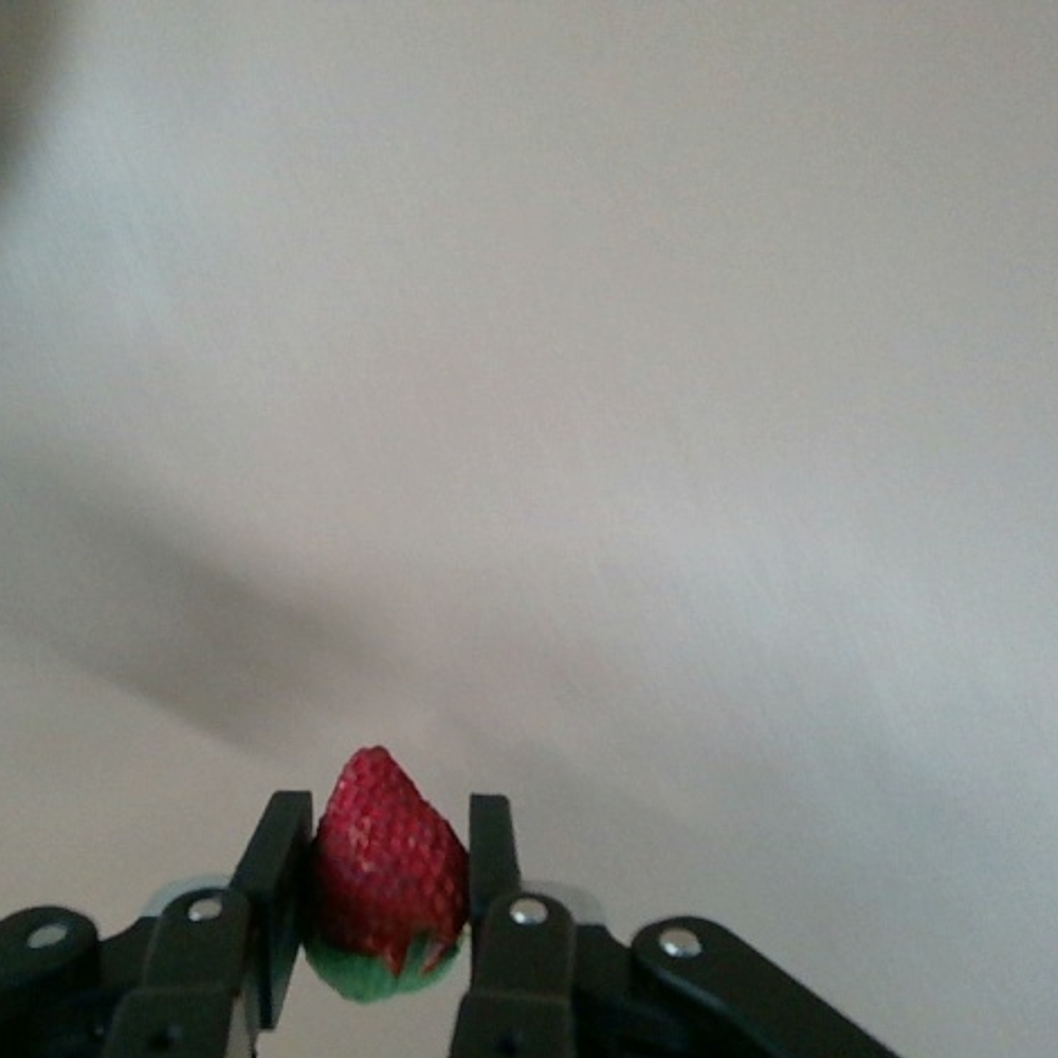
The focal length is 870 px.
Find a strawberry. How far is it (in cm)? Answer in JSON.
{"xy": [387, 859], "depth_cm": 13.3}
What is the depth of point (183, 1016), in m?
0.089
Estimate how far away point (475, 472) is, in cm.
21.8
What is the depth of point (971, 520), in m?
0.224
